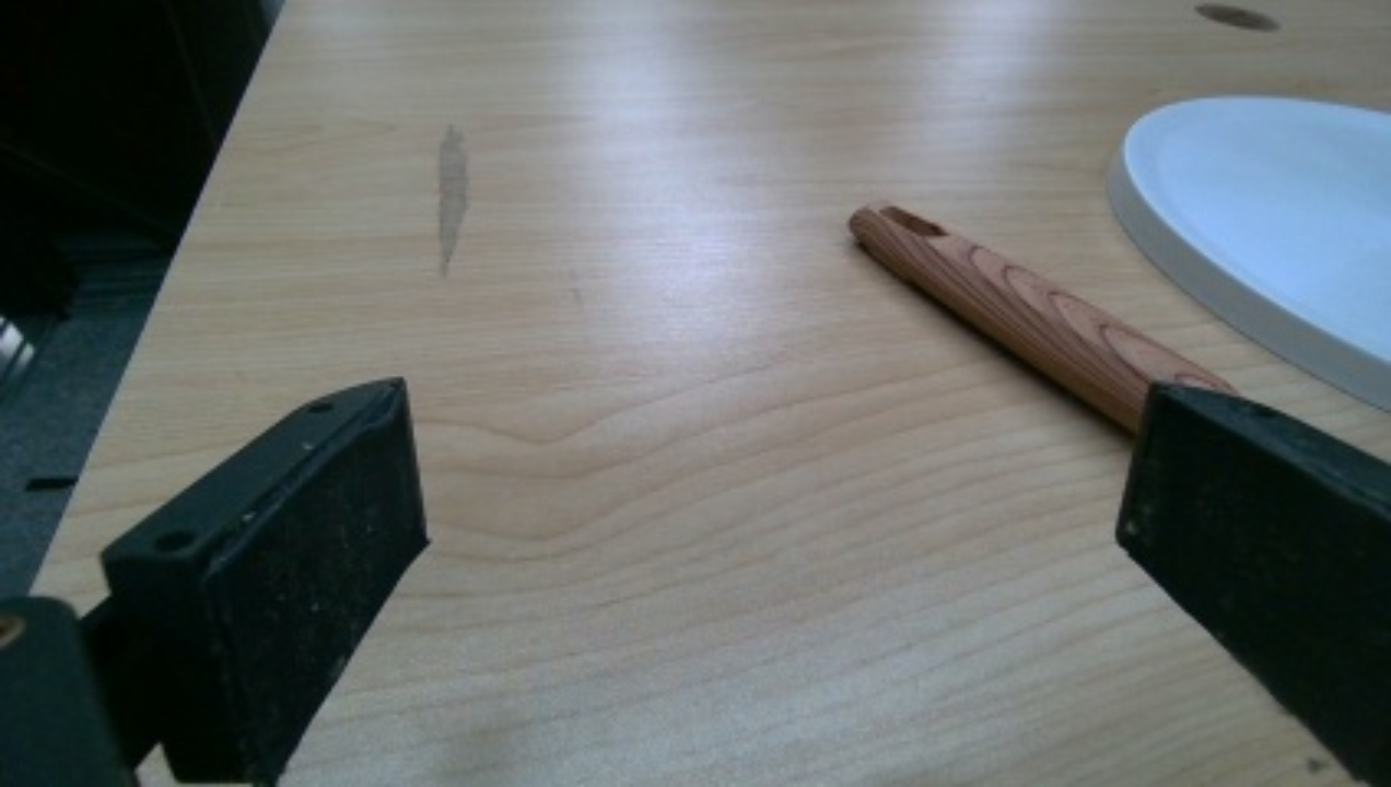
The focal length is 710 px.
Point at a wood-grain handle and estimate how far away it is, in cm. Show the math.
Location: (1074, 342)
Edge pixels: (1015, 353), (1052, 287)
Size in the image = √((1052 − 1015)² + (353 − 287)²) = 76 px
True size ≈ 1.9 cm
Distance from the camera = focal length × true size / size in the image = 710 × 1.9 / 76 = 17.8 cm
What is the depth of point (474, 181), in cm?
23.4
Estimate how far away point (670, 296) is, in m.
0.20
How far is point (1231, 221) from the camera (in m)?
0.23
